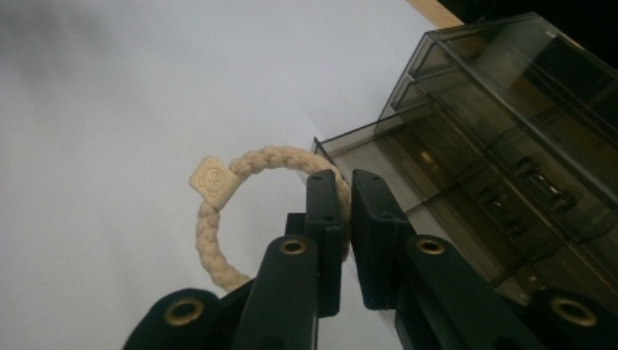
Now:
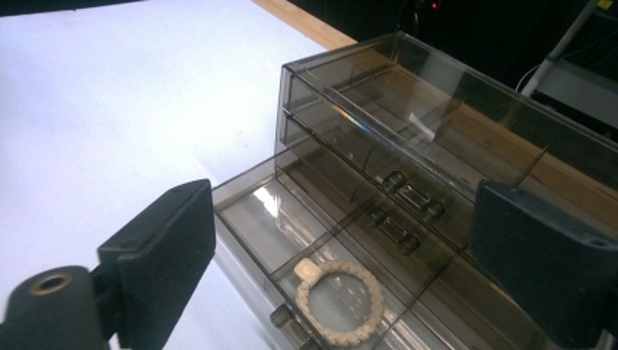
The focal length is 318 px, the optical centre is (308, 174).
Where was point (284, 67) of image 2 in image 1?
[427, 34]
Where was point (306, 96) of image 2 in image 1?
[440, 65]
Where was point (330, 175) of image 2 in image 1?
[440, 148]
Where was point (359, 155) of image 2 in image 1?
[485, 133]
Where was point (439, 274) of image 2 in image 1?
[537, 260]
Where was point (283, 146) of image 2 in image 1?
[392, 111]
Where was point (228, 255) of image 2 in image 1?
hidden
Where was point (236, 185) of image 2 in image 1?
[342, 140]
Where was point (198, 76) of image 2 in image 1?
[300, 25]
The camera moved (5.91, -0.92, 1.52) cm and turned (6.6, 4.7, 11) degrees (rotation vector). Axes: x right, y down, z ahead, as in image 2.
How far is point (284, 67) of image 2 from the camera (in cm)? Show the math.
In image 1: (427, 34)
Lens distortion: small
Without the rotation = (427, 34) rotated by (-6.6, -4.7, -11) degrees = (370, 62)
Parallax in x = 370 − 284 = 86 px
Pixels from centre = 370 − 308 = 62 px
Depth = (focal length × move right − pixels from centre × move ahead) ÷ parallax = (318 × 5.91 − 62 × 1.52) ÷ 86 = (1879.38 − 94.24) ÷ 86 = 1785.14 ÷ 86 = 20.8 cm
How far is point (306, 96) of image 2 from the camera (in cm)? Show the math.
In image 1: (440, 65)
Lens distortion: small
Without the rotation = (440, 65) rotated by (-6.6, -4.7, -11) degrees = (388, 88)
Parallax in x = 388 − 306 = 82 px
Pixels from centre = 388 − 308 = 80 px
Depth = (focal length × move right − pixels from centre × move ahead) ÷ parallax = (318 × 5.91 − 80 × 1.52) ÷ 82 = (1879.38 − 121.6) ÷ 82 = 1757.78 ÷ 82 = 21.4 cm
